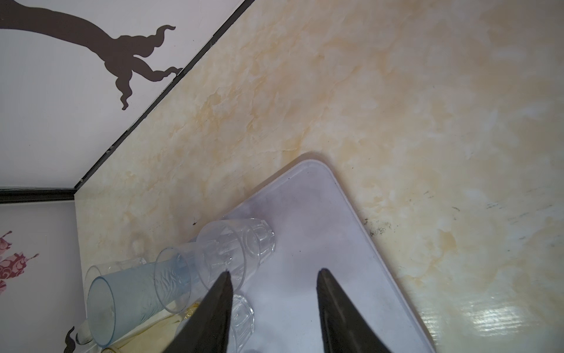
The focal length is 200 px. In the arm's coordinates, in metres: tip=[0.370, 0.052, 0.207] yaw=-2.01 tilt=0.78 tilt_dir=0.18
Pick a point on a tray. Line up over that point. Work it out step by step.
Tray: pixel (302, 204)
Where the gripper would land: (344, 227)
Error right in the image ≈ -0.056 m
Error up in the image ≈ 0.028 m
Image right, in the arm's axes = (cos(yaw), sin(yaw)) = (cos(-2.01), sin(-2.01)) = (-0.425, -0.905)
Image up, in the arm's axes = (-sin(yaw), cos(yaw)) = (0.905, -0.425)
Move = error right × image right + error up × image up = -0.056 × (-0.425, -0.905) + 0.028 × (0.905, -0.425) = (0.049, 0.039) m
Target = tip + move = (0.370, 0.052) + (0.049, 0.039) = (0.419, 0.091) m
Distance to move = √(0.049² + 0.039²) = 0.063 m
Already lined up (within 0.02 m)? 0.063 ≥ 0.02, so no
